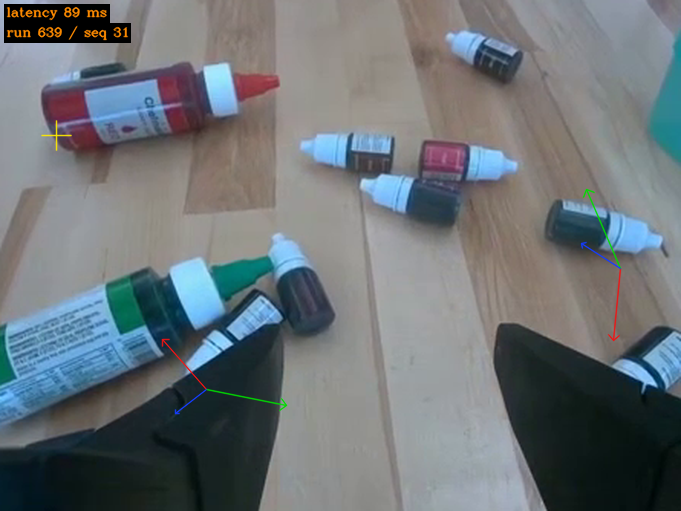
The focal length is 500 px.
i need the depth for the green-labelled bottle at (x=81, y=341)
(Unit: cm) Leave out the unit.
17.7
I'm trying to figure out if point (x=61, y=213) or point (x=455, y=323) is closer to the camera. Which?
point (x=455, y=323)
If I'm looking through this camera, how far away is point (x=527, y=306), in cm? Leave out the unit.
21.6
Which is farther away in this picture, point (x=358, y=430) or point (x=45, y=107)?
point (x=45, y=107)
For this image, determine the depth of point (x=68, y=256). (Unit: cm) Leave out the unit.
23.7
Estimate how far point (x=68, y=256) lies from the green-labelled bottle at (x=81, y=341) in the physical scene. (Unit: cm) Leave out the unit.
7.7
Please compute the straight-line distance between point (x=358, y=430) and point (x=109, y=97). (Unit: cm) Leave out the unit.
20.4
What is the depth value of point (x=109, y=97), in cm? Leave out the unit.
25.4
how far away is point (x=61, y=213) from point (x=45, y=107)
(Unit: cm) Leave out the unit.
5.5
